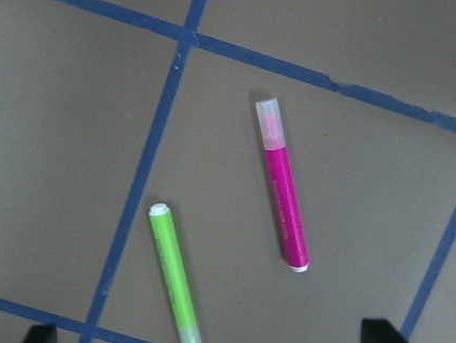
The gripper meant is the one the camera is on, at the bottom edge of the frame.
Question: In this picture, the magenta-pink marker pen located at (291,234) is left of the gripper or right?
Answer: right

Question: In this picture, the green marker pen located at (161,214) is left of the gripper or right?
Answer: left

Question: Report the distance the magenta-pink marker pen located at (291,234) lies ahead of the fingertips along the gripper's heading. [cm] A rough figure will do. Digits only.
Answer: 20

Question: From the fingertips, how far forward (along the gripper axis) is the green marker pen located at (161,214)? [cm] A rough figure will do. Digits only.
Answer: 20

